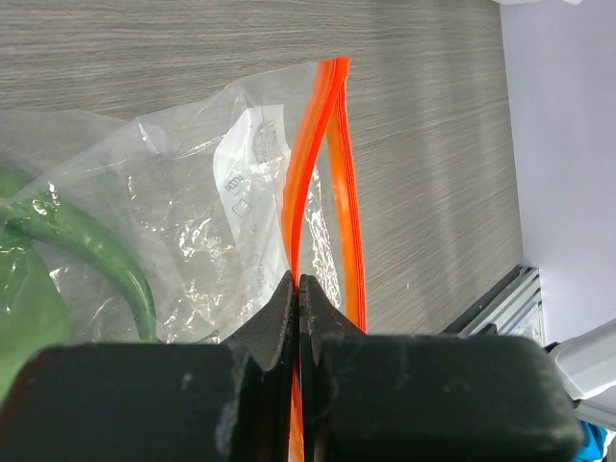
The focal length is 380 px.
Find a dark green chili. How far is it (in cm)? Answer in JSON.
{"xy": [91, 245], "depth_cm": 23.2}
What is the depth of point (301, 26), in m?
0.359
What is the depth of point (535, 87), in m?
0.643
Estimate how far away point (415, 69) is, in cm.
47.4
